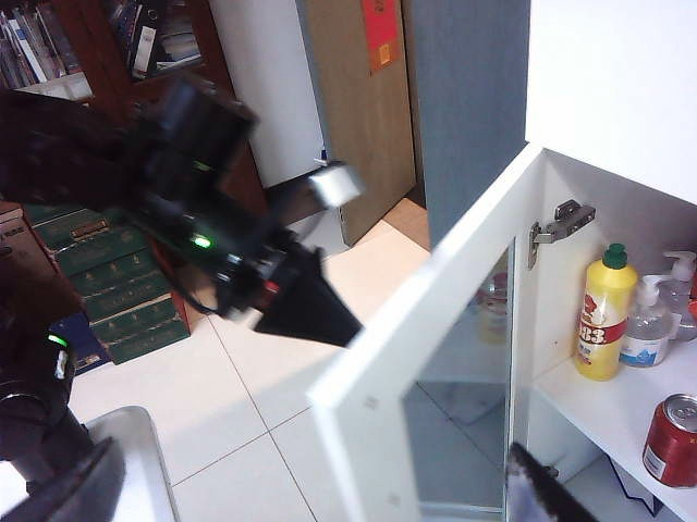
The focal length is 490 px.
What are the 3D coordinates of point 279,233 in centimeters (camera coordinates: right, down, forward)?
(-5.5, -1.9, 35.9)

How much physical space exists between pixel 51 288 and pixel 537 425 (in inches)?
62.44

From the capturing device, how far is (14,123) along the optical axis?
30.4 cm

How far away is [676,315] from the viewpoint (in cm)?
73.0

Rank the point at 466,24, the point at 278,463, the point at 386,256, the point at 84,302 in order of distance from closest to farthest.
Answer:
the point at 466,24, the point at 278,463, the point at 84,302, the point at 386,256

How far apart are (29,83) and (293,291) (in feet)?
5.20

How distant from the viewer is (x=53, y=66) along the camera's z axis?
1.51 m

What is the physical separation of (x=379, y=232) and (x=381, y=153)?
12.69 inches

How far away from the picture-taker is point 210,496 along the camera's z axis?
1.21m

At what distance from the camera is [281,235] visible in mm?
359

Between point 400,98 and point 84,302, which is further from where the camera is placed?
point 400,98

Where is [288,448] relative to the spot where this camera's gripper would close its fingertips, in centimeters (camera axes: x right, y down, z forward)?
(-16.4, 45.6, 119.6)

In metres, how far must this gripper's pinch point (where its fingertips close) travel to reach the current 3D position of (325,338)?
0.27

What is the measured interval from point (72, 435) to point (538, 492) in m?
0.48

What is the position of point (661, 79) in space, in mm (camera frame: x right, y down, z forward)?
(240, -141, 389)

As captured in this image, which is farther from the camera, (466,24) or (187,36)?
(187,36)

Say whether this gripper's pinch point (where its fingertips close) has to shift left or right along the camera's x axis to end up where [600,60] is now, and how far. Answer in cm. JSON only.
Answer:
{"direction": "right", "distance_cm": 22.1}

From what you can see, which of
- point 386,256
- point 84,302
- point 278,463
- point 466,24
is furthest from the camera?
point 386,256

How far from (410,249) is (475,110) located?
0.84 metres

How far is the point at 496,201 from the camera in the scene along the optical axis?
18.63 inches

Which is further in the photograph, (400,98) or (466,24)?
(400,98)

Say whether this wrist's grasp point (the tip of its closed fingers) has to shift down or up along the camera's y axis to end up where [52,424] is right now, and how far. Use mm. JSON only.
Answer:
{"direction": "down", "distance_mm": 100}

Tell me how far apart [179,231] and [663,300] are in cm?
68.4

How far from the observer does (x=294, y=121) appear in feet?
7.01

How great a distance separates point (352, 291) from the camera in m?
1.79

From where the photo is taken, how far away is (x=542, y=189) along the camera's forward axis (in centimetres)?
56.5

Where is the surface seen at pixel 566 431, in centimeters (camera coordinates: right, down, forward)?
(39.7, 32.2, 93.2)
